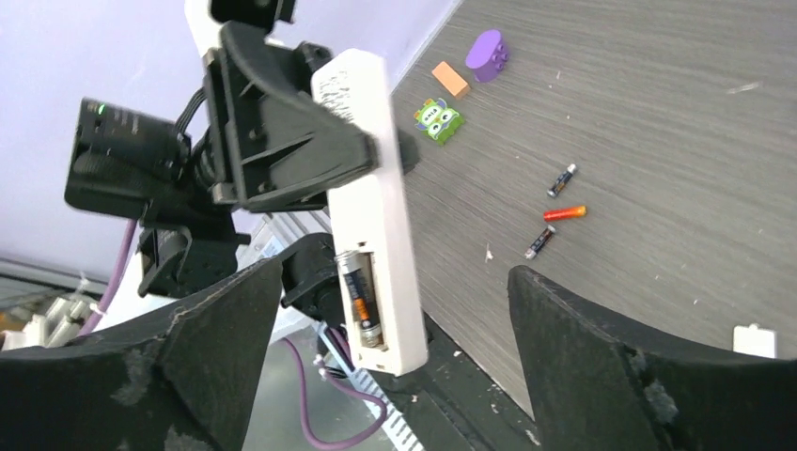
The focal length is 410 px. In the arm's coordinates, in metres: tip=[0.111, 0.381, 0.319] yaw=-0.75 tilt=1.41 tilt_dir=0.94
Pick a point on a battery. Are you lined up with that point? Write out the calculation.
Battery: at (352, 260)
Spot straight below the gripper: (584, 375)
Error right in the image ≈ -0.037 m
Error up in the image ≈ 0.020 m
Image right, in the arm's axes = (cos(yaw), sin(yaw)) = (cos(-0.75), sin(-0.75)) = (0.732, -0.682)
Image up, in the arm's axes = (-sin(yaw), cos(yaw)) = (0.682, 0.732)
Move = error right * image right + error up * image up = -0.037 * (0.732, -0.682) + 0.020 * (0.682, 0.732) = (-0.013, 0.040) m
Target = tip + move = (0.111, 0.381) + (-0.013, 0.040) = (0.098, 0.421) m
Distance to move = sqrt((-0.013)^2 + 0.040^2) = 0.042 m
Lined up (within 0.02 m)? 0.042 >= 0.02, so no
